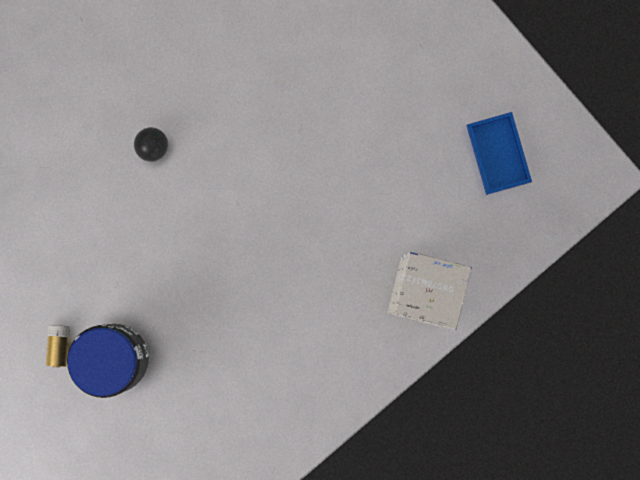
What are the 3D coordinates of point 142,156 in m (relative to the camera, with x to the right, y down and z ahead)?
(-0.217, -0.102, 2.109)

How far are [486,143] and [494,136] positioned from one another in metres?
0.013

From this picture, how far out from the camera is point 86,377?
2001mm

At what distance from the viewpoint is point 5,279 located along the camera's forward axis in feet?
7.007

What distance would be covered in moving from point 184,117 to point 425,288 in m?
0.411

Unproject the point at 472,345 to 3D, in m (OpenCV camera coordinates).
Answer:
(0.256, 0.177, 2.893)

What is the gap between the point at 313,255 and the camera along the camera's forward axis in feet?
7.015

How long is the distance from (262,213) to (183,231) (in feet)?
0.330

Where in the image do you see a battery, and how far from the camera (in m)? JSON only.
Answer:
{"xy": [57, 346], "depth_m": 2.107}

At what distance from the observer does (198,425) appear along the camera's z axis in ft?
6.988

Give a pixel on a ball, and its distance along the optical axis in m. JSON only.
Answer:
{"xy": [151, 144], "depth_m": 2.100}

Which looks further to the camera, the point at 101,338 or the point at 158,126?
the point at 158,126

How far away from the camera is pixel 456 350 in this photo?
2.893 meters

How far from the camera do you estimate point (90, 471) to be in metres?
2.128

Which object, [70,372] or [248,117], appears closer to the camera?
[70,372]

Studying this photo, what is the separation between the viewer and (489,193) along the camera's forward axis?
6.974 feet

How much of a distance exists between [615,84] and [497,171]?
83.8 cm

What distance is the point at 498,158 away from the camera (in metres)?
2.140

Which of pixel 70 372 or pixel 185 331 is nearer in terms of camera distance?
pixel 70 372
